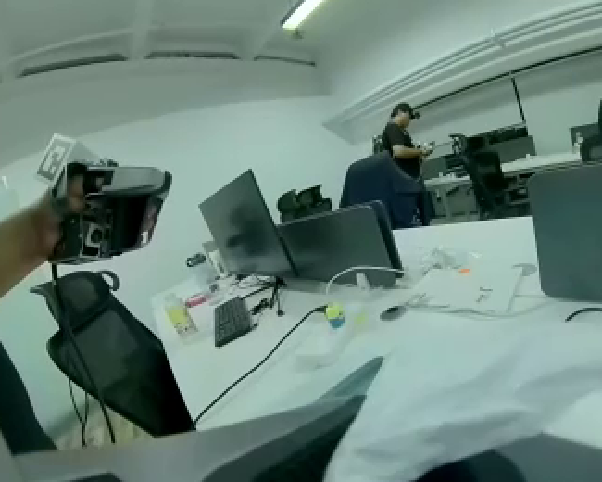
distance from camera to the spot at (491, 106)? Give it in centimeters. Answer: 283.8 centimeters
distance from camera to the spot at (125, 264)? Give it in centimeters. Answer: 272.9 centimeters
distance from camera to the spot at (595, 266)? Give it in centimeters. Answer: 30.4 centimeters
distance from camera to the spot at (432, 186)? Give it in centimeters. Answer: 308.7 centimeters
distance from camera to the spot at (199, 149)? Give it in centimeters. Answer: 328.9 centimeters
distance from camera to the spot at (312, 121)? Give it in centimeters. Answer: 409.5 centimeters
